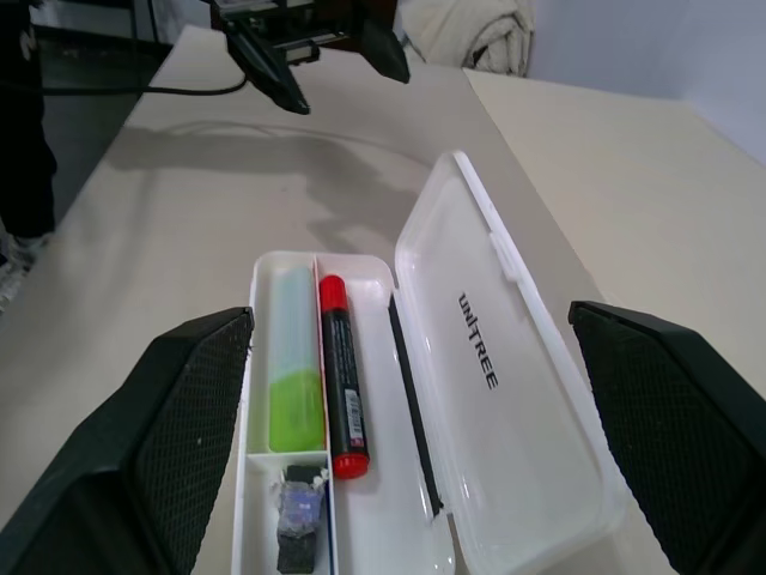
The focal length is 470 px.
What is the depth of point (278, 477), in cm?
20.7
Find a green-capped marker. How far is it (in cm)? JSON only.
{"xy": [296, 375], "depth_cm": 22.6}
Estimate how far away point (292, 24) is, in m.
0.299
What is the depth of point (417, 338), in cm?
26.2
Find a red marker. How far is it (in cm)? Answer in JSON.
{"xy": [340, 373], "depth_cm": 23.3}
